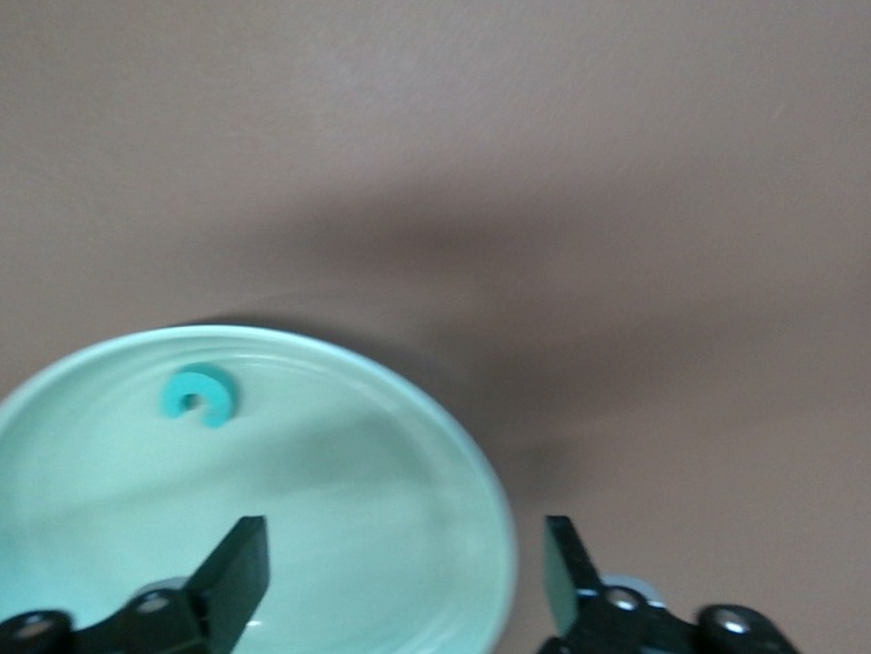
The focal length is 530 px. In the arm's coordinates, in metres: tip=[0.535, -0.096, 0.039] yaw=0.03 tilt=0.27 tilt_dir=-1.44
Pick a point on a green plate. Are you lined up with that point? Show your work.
Green plate: at (379, 497)
Where the gripper would land: (409, 459)
Offset right in the picture ≈ -0.013 m
Offset up in the picture ≈ -0.019 m
Picture right, in the arm's axes = (cos(yaw), sin(yaw)) = (cos(0.03), sin(0.03)) = (1.000, 0.030)
Picture up, in the arm's axes = (-sin(yaw), cos(yaw)) = (-0.030, 1.000)
Move = offset right * picture right + offset up * picture up = -0.013 * (1.000, 0.030) + (-0.019) * (-0.030, 1.000) = (-0.012, -0.019) m
New position = tip + move = (0.535, -0.096) + (-0.012, -0.019) = (0.523, -0.115) m
Distance to move = sqrt((-0.012)^2 + (-0.019)^2) = 0.022 m
Lined up (within 0.02 m)? 0.022 >= 0.02, so no
